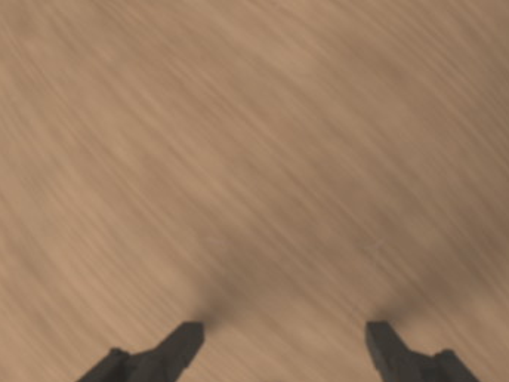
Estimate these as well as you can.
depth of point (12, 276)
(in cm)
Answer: 14.0 cm or so.
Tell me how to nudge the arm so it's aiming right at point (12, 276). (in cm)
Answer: Slide 15.8 cm left and 1.6 cm up.
